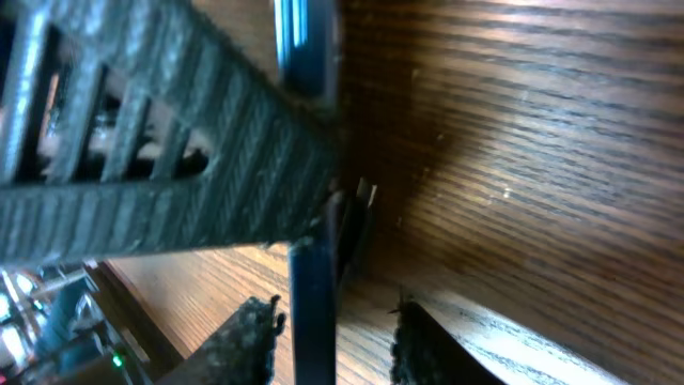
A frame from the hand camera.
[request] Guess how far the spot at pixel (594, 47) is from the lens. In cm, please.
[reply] 6.8 cm or so.
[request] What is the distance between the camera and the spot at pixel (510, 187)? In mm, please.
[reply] It's 85 mm away.
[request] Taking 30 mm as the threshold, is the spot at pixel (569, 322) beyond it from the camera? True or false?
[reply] True
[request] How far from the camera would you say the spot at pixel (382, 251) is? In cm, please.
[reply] Somewhere near 11.7 cm.
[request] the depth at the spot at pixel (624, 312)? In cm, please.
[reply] Close to 7.7 cm.
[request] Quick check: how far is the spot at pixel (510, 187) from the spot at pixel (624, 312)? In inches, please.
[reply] That's roughly 1.4 in.
